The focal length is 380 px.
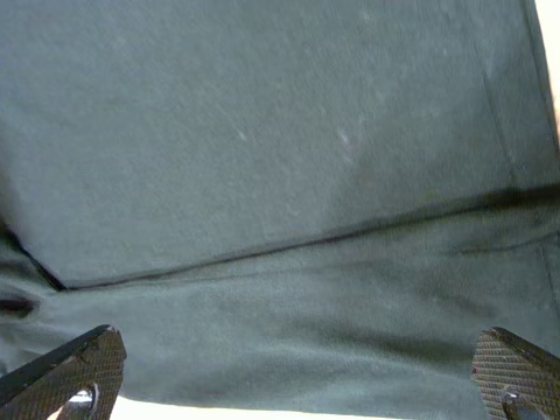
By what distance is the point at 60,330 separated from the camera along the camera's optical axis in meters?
0.38

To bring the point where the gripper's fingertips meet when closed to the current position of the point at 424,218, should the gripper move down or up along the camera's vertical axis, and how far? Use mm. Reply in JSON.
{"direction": "up", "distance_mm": 30}

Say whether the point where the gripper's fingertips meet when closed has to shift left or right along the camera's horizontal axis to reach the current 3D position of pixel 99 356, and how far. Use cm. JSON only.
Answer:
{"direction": "left", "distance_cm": 4.5}

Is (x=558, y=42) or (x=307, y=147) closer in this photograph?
(x=558, y=42)

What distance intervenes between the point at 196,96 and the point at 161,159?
0.169ft

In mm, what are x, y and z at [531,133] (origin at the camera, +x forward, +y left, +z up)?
(145, -101, 31)

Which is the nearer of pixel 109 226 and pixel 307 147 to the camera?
pixel 307 147

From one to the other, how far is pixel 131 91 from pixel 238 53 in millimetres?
86

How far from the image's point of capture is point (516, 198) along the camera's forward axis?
15.6 cm

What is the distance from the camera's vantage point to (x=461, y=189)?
0.542 ft

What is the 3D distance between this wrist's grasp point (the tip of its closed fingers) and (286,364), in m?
0.17

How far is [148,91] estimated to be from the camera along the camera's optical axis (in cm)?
23.5

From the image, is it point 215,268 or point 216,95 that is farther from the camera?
point 215,268

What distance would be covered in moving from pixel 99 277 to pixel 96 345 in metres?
0.26

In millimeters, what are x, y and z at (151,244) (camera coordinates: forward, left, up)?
(277, 92, -25)

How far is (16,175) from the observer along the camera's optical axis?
13.43 inches

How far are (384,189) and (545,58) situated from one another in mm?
82

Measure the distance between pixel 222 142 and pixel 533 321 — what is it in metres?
0.18

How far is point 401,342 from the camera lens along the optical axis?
0.20m

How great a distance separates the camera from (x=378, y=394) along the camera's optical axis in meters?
0.22

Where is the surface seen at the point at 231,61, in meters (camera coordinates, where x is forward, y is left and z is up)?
(0.200, 0.025, 0.079)

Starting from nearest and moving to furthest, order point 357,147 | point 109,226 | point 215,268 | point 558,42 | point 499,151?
point 558,42
point 499,151
point 357,147
point 215,268
point 109,226

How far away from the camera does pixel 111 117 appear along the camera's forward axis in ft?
0.85

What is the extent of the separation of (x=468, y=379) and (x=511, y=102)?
5.44 inches

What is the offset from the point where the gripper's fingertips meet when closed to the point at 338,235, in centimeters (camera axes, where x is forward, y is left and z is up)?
(10.7, -2.7, 2.1)

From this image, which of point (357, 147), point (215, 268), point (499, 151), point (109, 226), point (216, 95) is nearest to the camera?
point (499, 151)

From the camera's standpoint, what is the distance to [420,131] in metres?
0.17
